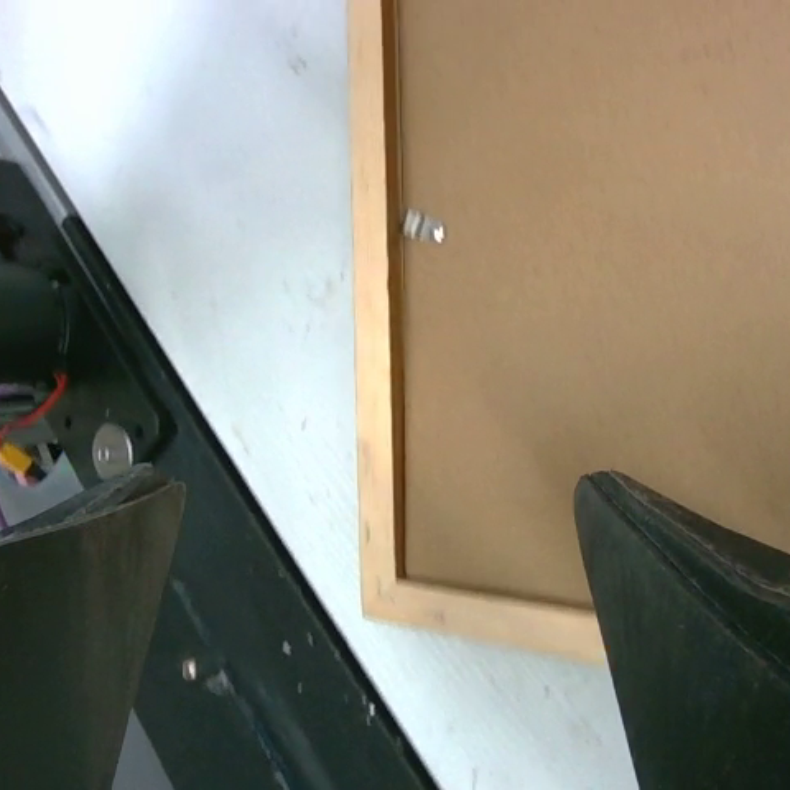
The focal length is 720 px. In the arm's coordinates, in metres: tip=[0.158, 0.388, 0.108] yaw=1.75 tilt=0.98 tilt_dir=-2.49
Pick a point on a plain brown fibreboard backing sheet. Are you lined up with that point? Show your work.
Plain brown fibreboard backing sheet: pixel (744, 300)
Where the gripper would land if lowered vertically: (547, 442)
Offset right in the picture ≈ 0.057 m
Offset up in the picture ≈ 0.042 m
Picture right, in the arm's axes = (cos(yaw), sin(yaw)) = (cos(1.75), sin(1.75)) = (-0.178, 0.984)
Picture up, in the arm's axes = (-sin(yaw), cos(yaw)) = (-0.984, -0.178)
Move = offset right * picture right + offset up * picture up = 0.057 * (-0.178, 0.984) + 0.042 * (-0.984, -0.178) = (-0.051, 0.049) m
New position = tip + move = (0.158, 0.388) + (-0.051, 0.049) = (0.107, 0.437) m
Distance to move = sqrt((-0.051)^2 + 0.049^2) = 0.071 m
Lined up (within 0.02 m)? 0.071 >= 0.02, so no
